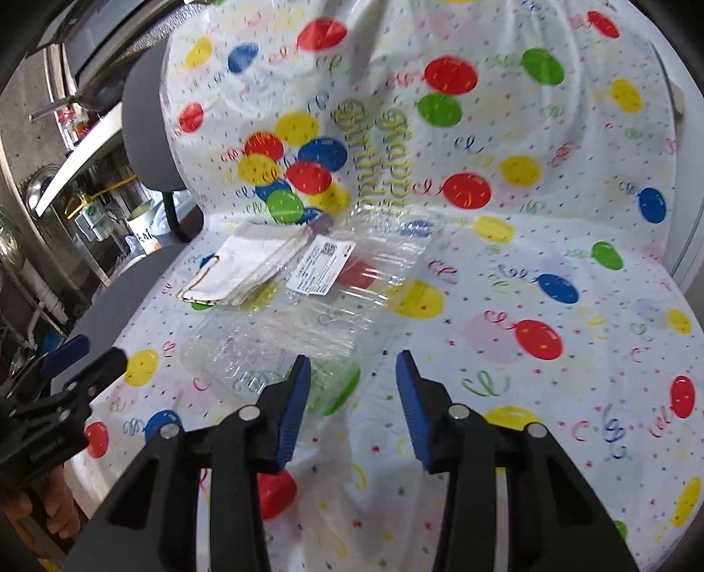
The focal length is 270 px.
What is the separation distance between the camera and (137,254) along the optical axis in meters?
1.07

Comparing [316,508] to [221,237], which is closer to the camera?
[316,508]

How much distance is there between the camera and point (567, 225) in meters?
0.23

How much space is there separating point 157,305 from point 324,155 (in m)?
0.25

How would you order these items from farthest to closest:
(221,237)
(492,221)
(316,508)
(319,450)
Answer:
(221,237), (492,221), (319,450), (316,508)

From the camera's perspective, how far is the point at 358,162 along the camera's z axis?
9.99 inches

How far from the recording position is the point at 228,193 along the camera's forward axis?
1.022 ft

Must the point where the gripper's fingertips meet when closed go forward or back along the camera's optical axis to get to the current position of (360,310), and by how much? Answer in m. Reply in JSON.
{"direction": "forward", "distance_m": 0.064}

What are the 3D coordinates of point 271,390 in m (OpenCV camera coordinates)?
(-0.029, 0.033, 0.090)

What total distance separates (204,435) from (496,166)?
1.005 ft

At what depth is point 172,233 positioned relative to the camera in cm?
38.8

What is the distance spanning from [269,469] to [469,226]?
27.7 cm

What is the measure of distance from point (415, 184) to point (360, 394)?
22.0 centimetres

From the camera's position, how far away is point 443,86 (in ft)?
0.60

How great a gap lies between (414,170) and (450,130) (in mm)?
59

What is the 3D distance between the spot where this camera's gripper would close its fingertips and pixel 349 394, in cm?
2.7

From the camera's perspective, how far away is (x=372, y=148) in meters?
0.24

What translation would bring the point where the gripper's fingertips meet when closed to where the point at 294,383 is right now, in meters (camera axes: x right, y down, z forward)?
(-0.022, -0.005, -0.036)

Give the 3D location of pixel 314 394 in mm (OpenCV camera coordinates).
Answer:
(-22, 57, 151)

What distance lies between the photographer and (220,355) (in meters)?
0.19

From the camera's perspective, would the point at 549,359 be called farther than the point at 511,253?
No

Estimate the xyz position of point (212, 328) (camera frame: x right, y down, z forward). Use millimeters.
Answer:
(-121, 27, 212)

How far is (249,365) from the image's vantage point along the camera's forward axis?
17.3 cm

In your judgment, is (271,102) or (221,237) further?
(221,237)

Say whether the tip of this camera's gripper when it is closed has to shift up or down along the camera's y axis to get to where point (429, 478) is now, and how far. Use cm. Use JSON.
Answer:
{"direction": "down", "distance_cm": 5.5}

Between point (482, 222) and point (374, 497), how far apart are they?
269 mm

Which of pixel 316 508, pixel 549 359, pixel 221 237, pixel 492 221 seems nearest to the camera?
pixel 316 508
